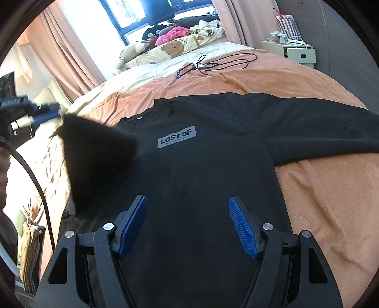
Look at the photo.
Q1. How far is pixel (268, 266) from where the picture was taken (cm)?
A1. 4.6 centimetres

